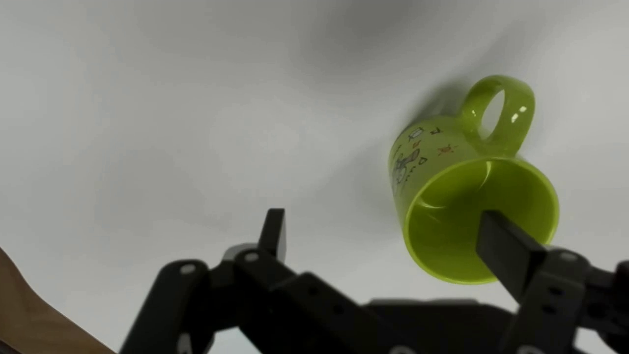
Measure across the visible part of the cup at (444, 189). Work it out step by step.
Physical size ≈ 7.7 cm
Opposite edges: (394, 201), (535, 168)
Size in pixels = √((535 - 394)² + (201 - 168)²) = 145 px
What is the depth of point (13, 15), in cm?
26.7
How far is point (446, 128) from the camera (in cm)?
23.6
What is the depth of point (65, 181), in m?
0.32
